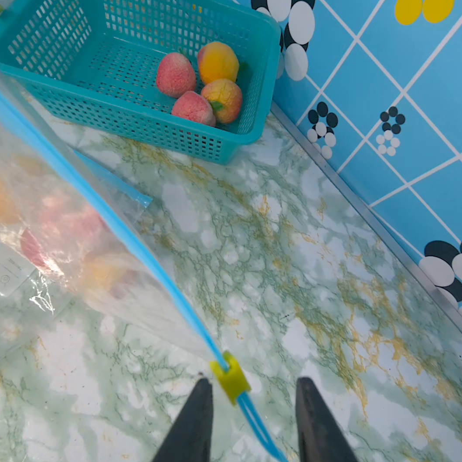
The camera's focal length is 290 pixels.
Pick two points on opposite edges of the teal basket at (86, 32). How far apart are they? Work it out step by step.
Real size ≈ 36.5 cm
Opposite edges: (0, 15), (272, 94)
Apparent size = √((272 - 0)² + (94 - 15)²) = 283 px
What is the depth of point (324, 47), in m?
0.446
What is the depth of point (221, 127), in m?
0.506
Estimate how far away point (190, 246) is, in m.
0.416
